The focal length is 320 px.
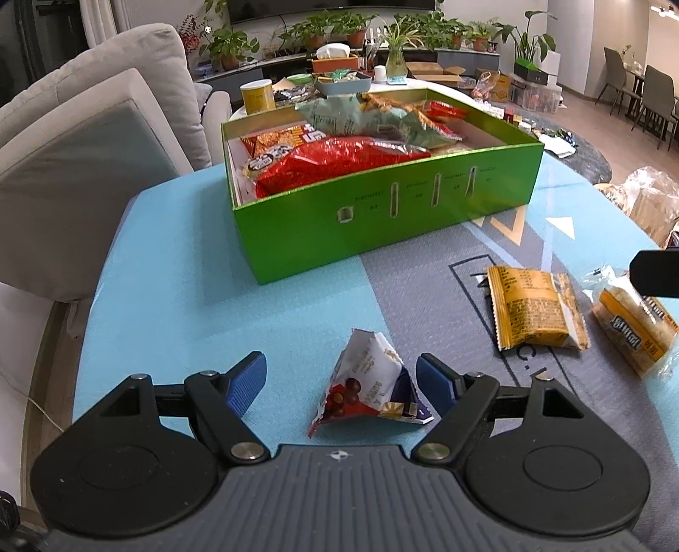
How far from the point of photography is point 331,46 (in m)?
0.98

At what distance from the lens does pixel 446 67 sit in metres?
2.04

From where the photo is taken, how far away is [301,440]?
0.506 ft

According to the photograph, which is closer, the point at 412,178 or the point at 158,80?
the point at 412,178

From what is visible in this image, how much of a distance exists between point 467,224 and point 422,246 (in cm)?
5.3

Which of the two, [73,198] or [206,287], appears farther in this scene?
[73,198]

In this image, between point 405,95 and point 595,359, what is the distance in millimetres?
374

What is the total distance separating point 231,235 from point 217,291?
0.216 feet

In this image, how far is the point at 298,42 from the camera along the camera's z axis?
70.61 inches

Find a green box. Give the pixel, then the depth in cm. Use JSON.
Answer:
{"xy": [382, 225], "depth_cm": 23.3}

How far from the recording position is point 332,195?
199 millimetres

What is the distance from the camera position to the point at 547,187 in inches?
11.86

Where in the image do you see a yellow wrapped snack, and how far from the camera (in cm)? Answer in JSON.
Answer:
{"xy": [530, 312], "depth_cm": 17.7}

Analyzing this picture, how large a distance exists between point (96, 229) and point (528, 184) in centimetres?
62.1

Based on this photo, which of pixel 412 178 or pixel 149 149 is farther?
pixel 149 149

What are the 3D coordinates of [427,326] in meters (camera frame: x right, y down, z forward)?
(0.057, 0.027, 0.197)

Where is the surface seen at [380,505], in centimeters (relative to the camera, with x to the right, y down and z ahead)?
(0.7, 3.8, 4.5)

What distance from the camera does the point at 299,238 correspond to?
0.703 feet

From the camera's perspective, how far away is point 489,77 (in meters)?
1.96

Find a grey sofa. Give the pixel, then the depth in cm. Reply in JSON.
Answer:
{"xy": [85, 140], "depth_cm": 26.3}
